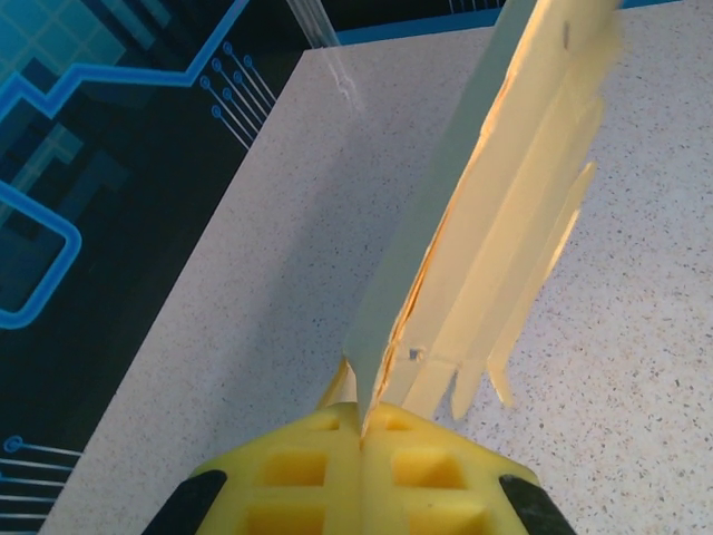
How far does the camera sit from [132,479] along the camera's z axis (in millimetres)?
500

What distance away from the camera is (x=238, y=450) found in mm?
69

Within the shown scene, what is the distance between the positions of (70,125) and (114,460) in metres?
0.401

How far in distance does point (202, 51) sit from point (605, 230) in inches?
22.89

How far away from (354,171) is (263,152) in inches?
7.47

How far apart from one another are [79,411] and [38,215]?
24.7 cm

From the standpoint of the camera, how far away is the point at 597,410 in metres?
0.357

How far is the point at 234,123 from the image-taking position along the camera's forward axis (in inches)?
27.23

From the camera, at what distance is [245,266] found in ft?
1.955

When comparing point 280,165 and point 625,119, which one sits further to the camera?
point 280,165

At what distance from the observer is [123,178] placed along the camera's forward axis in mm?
551

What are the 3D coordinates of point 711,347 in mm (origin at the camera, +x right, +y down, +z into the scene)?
(287, 65, 347)

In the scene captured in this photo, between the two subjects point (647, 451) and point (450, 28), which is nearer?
point (647, 451)

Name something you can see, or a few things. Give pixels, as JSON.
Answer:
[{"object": "sheet", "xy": [501, 223]}]

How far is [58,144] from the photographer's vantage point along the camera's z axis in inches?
19.03

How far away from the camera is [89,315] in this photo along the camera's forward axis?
536 mm

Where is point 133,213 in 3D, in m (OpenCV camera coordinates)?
(-0.294, -0.070, 0.568)

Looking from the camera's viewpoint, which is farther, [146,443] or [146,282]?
[146,282]
